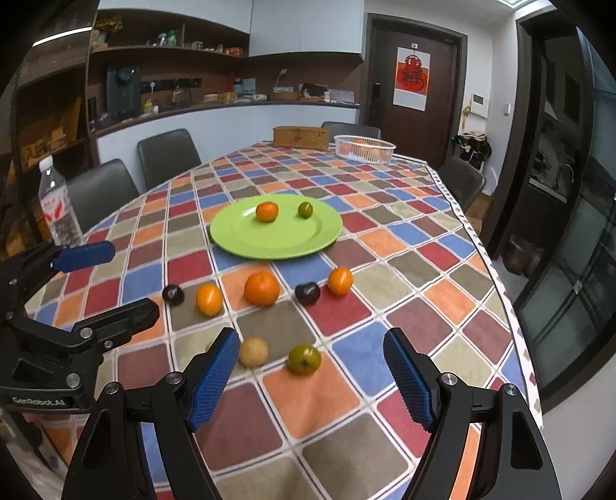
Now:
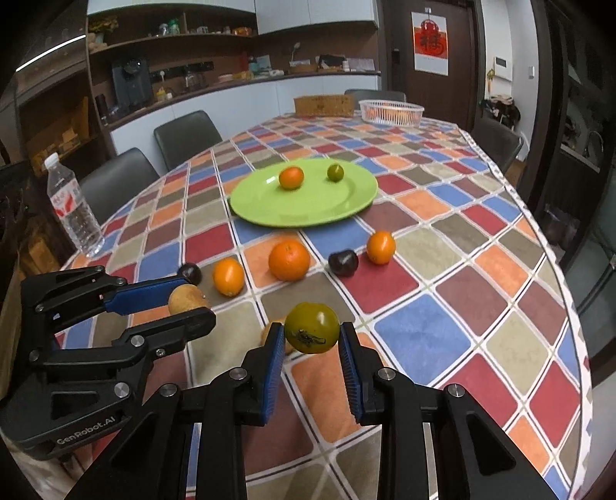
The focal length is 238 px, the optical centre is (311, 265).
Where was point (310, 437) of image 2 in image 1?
[279, 434]
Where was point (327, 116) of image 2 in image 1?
[303, 148]
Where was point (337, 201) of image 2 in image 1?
[305, 237]
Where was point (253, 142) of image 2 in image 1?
[231, 169]
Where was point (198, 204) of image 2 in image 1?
[179, 228]
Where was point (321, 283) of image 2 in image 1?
[288, 309]
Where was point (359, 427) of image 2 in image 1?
[320, 426]
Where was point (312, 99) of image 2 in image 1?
[290, 130]
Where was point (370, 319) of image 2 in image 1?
[328, 341]
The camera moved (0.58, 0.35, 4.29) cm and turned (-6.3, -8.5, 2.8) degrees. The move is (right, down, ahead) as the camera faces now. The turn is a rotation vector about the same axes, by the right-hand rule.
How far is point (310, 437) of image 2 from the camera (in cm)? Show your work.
Same point in image 1: (279, 434)
Lens distortion: too large to triangulate
Depth by eye ≈ 13.1 cm
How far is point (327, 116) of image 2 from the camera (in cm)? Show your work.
Same point in image 1: (303, 148)
Lens distortion: too large to triangulate
Depth by eye ≈ 89.0 cm
